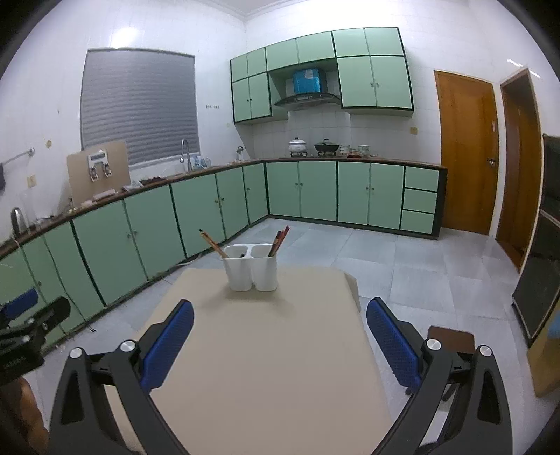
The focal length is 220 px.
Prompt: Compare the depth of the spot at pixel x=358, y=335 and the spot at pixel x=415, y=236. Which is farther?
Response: the spot at pixel x=415, y=236

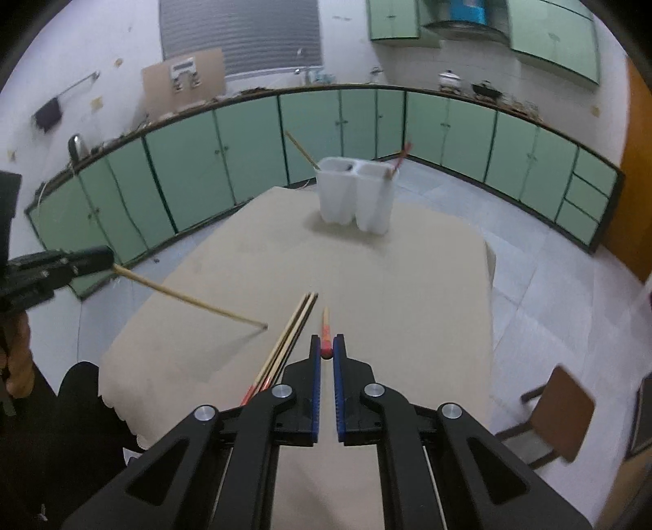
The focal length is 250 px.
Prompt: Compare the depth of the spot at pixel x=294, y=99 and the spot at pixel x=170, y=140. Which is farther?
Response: the spot at pixel x=294, y=99

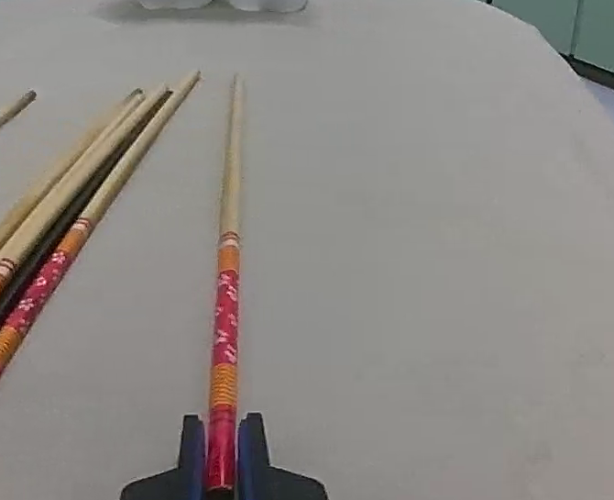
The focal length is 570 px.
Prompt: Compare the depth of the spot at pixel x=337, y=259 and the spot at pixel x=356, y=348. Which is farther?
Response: the spot at pixel x=337, y=259

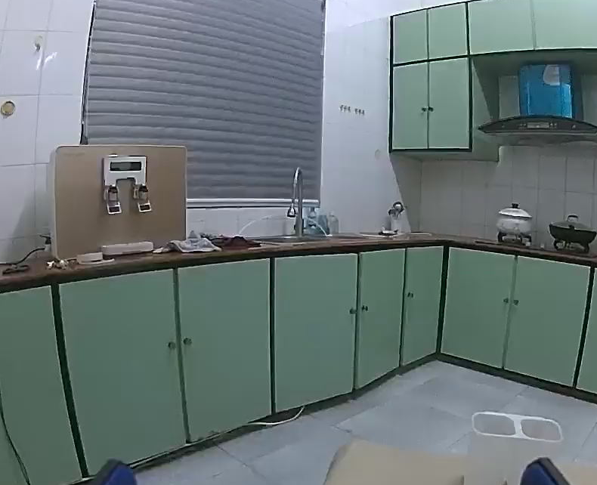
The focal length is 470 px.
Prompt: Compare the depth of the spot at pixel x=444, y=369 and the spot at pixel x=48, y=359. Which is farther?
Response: the spot at pixel x=444, y=369

